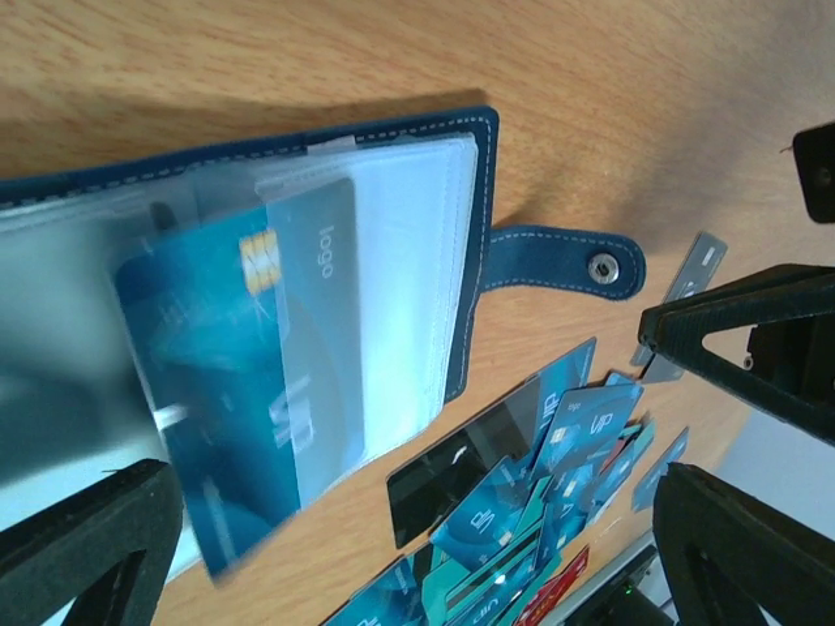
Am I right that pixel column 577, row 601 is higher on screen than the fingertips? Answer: no
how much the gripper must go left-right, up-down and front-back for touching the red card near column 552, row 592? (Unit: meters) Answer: right: 0.115, then down: 0.334, then forward: 0.214
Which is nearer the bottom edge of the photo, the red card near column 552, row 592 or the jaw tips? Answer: the red card near column 552, row 592
